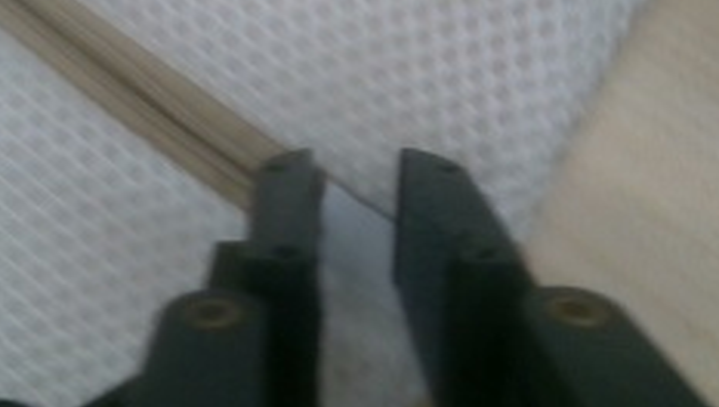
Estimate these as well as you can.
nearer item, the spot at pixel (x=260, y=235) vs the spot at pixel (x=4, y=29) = spot at pixel (x=260, y=235)
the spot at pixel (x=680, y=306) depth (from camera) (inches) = 4.4
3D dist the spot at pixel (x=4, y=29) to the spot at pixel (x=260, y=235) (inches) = 3.0
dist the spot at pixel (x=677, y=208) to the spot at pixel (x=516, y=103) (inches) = 1.2
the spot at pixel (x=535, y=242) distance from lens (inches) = 4.5
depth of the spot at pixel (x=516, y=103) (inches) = 4.5
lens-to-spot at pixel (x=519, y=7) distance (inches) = 4.5
